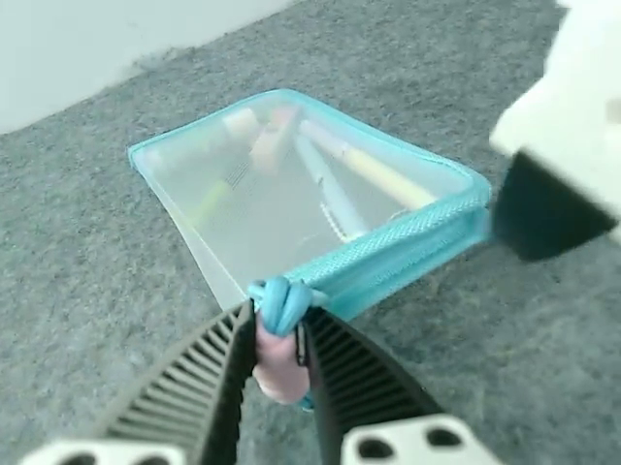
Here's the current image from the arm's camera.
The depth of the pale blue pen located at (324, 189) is 25.0 cm.
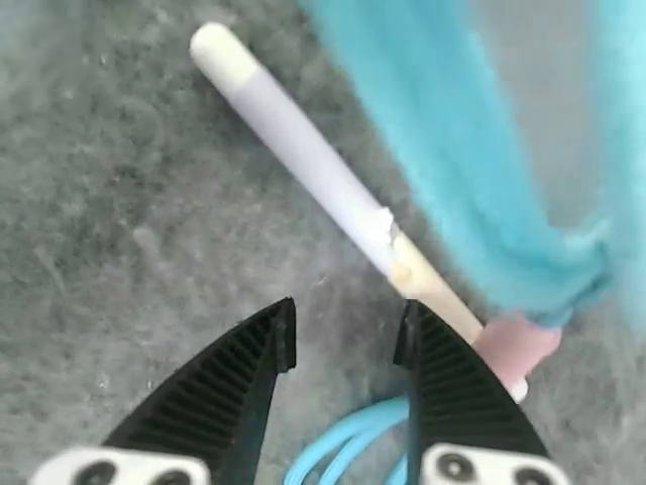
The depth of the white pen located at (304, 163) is 12.4 cm.
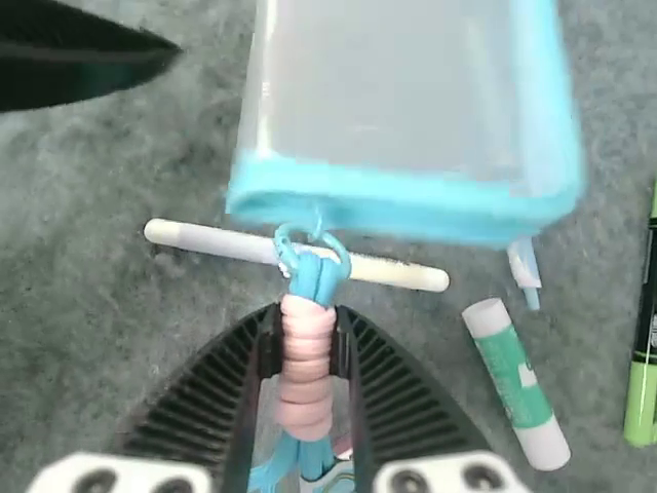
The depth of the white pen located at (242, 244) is 21.4 cm.
